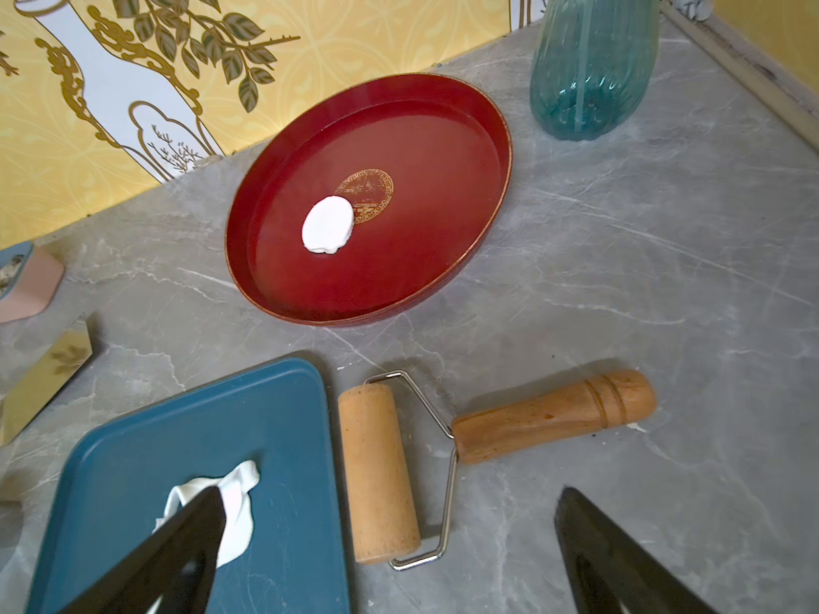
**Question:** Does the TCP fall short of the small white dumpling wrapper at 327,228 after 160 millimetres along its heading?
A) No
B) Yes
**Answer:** B) Yes

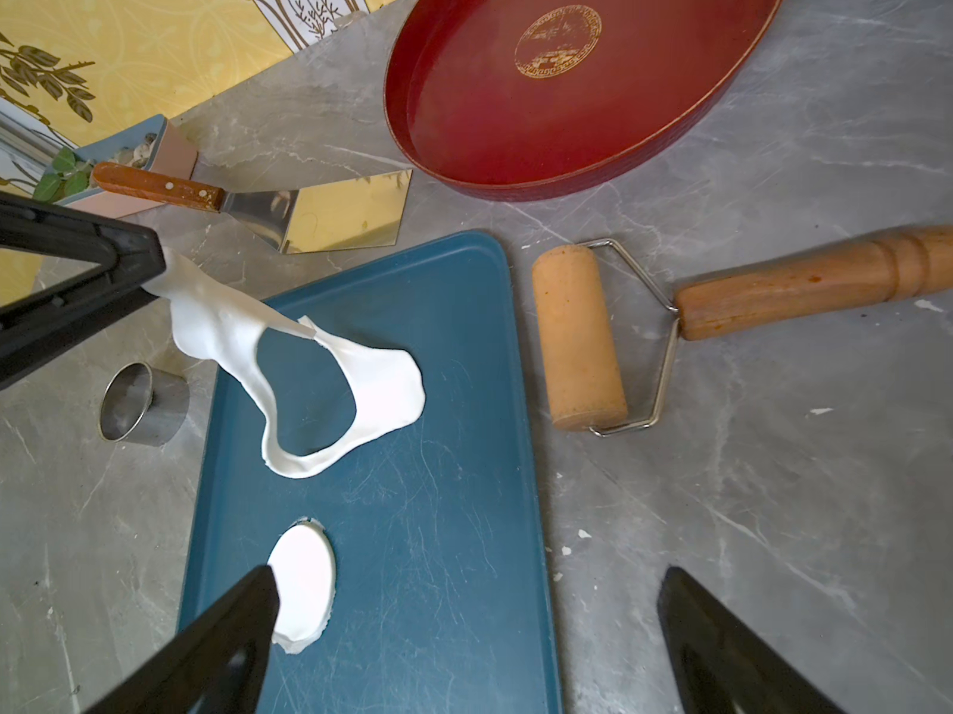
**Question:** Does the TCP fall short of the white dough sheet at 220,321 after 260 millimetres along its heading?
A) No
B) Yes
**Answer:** A) No

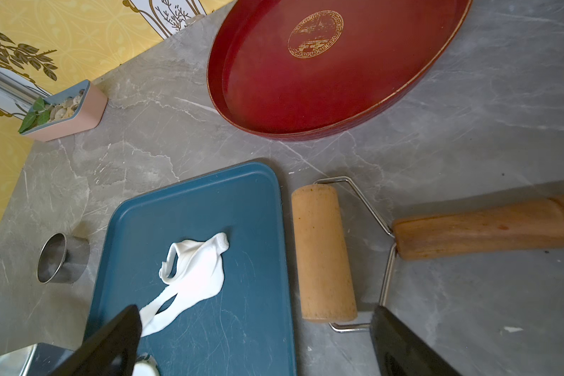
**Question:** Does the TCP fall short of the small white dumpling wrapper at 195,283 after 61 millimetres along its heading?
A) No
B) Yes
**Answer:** B) Yes

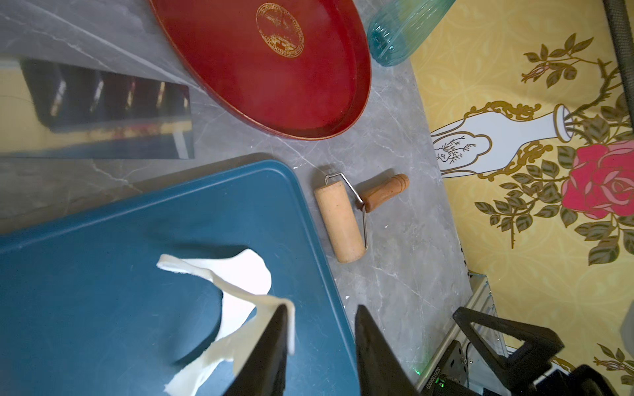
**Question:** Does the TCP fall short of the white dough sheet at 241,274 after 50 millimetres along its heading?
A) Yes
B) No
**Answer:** A) Yes

